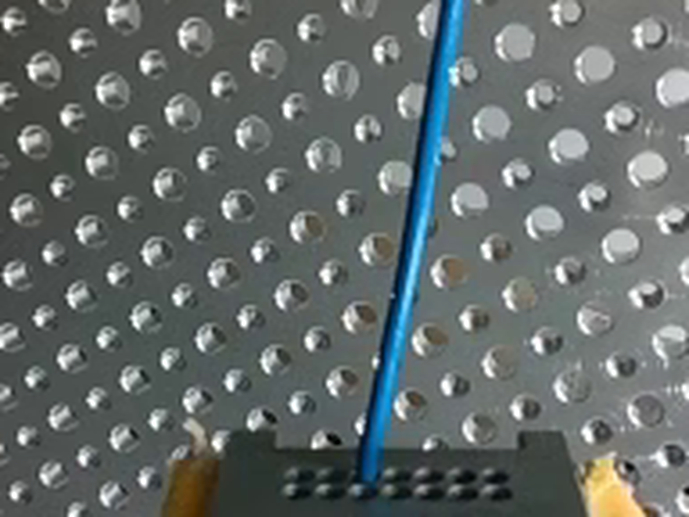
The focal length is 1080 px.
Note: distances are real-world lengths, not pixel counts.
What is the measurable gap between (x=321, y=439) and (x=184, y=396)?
0.042 metres

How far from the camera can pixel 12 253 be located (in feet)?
1.039

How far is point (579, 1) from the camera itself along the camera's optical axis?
0.855ft

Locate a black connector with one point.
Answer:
(396, 508)

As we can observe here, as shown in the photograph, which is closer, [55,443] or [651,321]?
[651,321]

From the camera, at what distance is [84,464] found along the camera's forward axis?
33.0 cm

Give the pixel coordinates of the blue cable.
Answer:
(421, 170)

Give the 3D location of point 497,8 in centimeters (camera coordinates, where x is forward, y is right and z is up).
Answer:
(26.6, 3.7, 6.0)

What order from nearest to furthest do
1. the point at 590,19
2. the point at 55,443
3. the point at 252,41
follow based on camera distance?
the point at 590,19
the point at 252,41
the point at 55,443

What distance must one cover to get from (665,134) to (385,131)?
0.069m

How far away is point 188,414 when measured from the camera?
0.316 m

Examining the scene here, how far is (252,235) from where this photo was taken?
297 millimetres

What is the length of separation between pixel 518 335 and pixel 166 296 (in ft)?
0.327

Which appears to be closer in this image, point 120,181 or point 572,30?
point 572,30

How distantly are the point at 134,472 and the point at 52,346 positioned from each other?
0.045 meters

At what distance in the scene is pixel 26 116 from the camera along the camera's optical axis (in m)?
0.305

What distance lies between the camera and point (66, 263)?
0.313m

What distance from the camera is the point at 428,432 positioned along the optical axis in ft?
0.978

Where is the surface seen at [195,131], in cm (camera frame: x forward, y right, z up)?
(29.3, -4.0, 3.4)
